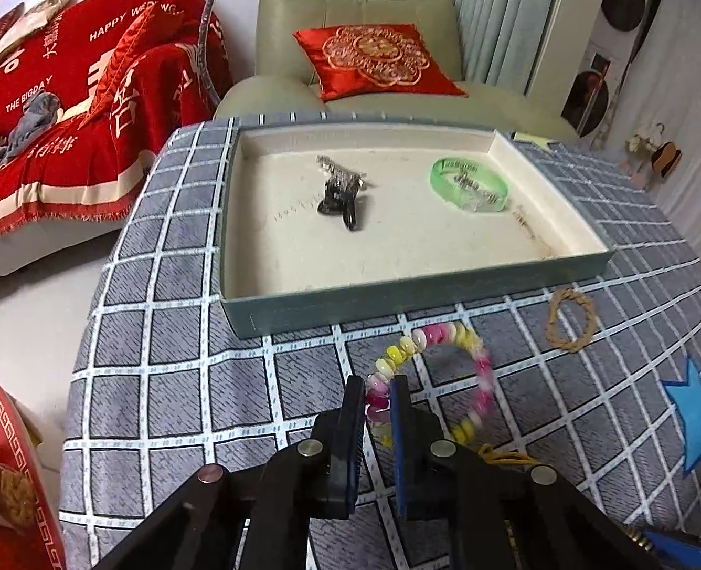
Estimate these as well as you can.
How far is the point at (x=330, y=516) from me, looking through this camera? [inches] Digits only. 2.5
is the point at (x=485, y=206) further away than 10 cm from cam yes
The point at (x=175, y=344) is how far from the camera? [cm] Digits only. 16.9
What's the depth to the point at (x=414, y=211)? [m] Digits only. 0.252
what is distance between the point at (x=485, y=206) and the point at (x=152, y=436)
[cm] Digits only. 29.4
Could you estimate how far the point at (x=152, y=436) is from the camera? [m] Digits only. 0.133
